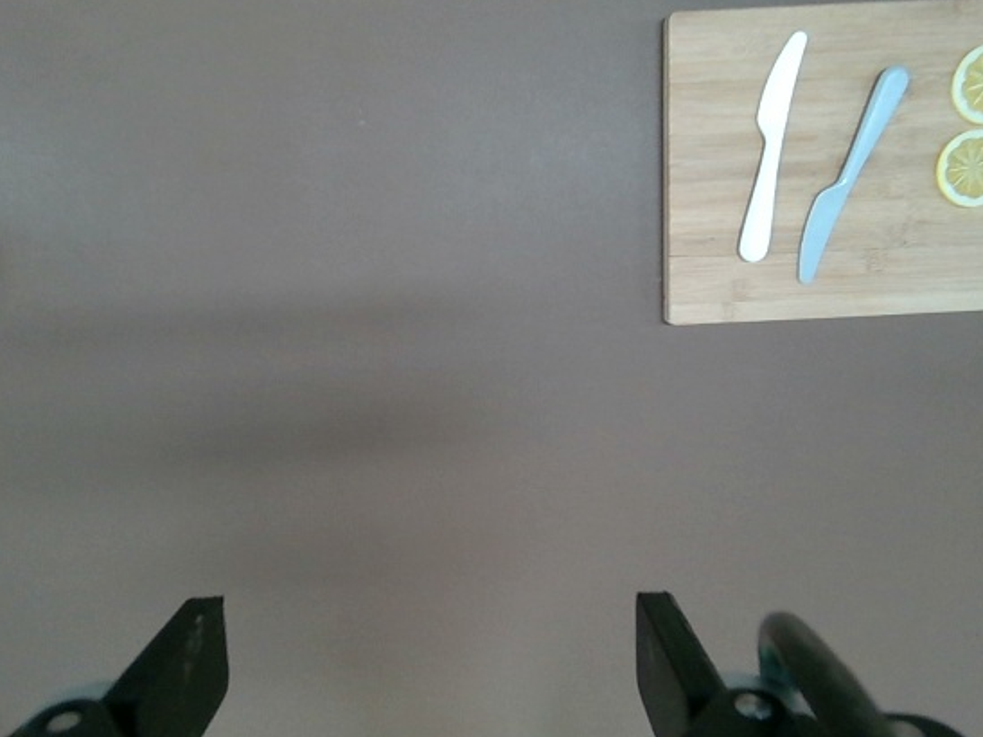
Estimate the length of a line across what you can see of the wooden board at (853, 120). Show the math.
Physical size ≈ 23.7 cm
Edge pixels: (849, 4), (862, 313)
Size in the image = sqrt((862 - 849)^2 + (313 - 4)^2) = 309 px
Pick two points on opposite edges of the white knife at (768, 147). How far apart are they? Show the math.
Physical size ≈ 16.9 cm
Edge pixels: (748, 261), (789, 38)
Size in the image = sqrt((789 - 748)^2 + (261 - 38)^2) = 227 px
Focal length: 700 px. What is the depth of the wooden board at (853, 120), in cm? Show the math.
Depth = focal length * physical size / size in the image = 700 * 23.7 / 309 = 53.7 cm
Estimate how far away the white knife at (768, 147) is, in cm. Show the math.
Depth = focal length * physical size / size in the image = 700 * 16.9 / 227 = 52.1 cm
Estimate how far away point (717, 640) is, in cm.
63.1
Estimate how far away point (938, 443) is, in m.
0.598
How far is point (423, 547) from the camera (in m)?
0.612
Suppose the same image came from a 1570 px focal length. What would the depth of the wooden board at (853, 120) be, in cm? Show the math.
Depth = focal length * physical size / size in the image = 1570 * 23.7 / 309 = 120.4 cm
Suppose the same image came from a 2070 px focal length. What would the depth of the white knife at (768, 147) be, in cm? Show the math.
Depth = focal length * physical size / size in the image = 2070 * 16.9 / 227 = 154.1 cm
